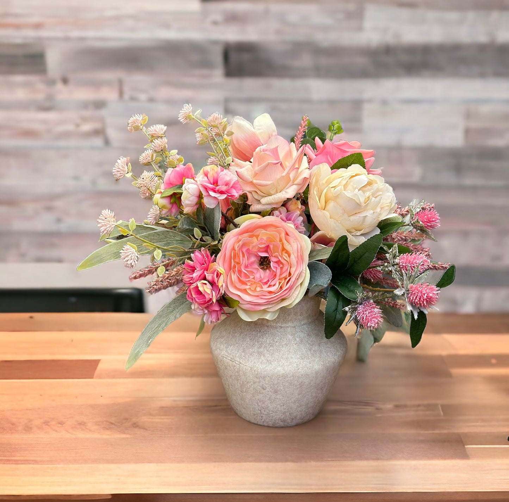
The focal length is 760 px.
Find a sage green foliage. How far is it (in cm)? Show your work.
Location: (118, 245)
Edges: (77, 266), (189, 239)
Apparent span = √((189 − 77)² + (266 − 239)²) = 115 px
Physical span ≈ 12.9 cm
Depth = focal length × physical span ÷ apparent span = 760 × 12.9 ÷ 115 = 85.3 cm
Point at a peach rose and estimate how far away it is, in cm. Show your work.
Location: (265, 266)
Edges: (259, 317), (269, 216)
Apparent span = √((269 − 259)² + (317 − 216)²) = 101 px
Physical span ≈ 11.0 cm
Depth = focal length × physical span ÷ apparent span = 760 × 11.0 ÷ 101 = 82.8 cm
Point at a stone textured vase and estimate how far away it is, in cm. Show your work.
Location: (277, 364)
Edges: (220, 377), (345, 348)
Apparent span = √((345 − 220)² + (377 − 348)²) = 128 px
Physical span ≈ 14.9 cm
Depth = focal length × physical span ÷ apparent span = 760 × 14.9 ÷ 128 = 88.5 cm
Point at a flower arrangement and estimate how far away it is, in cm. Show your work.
Location: (274, 229)
Edges: (103, 211), (454, 269)
Apparent span = √((454 − 103)² + (269 − 211)²) = 356 px
Physical span ≈ 39.2 cm
Depth = focal length × physical span ÷ apparent span = 760 × 39.2 ÷ 356 = 83.7 cm
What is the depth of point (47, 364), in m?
1.069
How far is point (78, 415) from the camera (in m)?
0.933
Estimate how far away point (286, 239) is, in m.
0.815
